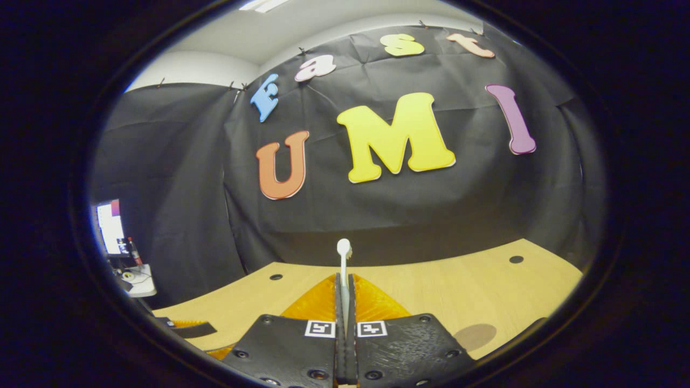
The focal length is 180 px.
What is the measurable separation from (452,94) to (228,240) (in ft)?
4.321

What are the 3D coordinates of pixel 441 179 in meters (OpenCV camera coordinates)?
(0.300, -0.070, 0.485)

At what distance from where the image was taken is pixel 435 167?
1.614 ft

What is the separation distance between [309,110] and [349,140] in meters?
0.304

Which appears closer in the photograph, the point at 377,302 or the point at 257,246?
the point at 377,302

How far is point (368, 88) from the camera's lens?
1.882ft

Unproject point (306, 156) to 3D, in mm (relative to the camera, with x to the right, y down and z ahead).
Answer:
(-167, -201, 697)

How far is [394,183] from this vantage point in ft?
1.807

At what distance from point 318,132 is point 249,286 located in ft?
2.634

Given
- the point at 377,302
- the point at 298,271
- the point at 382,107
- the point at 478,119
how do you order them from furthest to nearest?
the point at 298,271 → the point at 382,107 → the point at 478,119 → the point at 377,302

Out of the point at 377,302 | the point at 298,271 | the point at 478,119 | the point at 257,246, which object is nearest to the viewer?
the point at 377,302

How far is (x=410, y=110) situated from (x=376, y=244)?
555 mm

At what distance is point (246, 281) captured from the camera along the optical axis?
60.1 cm

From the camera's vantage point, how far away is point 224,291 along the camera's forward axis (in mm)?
500

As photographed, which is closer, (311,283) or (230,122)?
(311,283)

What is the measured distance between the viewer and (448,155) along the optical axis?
469mm

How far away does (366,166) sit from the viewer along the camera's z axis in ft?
1.929

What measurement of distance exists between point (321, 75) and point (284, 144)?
0.459m

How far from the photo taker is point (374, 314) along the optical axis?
77mm

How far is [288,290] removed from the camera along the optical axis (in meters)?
0.515

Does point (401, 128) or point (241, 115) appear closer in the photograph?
point (401, 128)

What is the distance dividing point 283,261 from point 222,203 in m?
0.527

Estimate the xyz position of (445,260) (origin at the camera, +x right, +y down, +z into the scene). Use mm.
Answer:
(340, 240, 492)
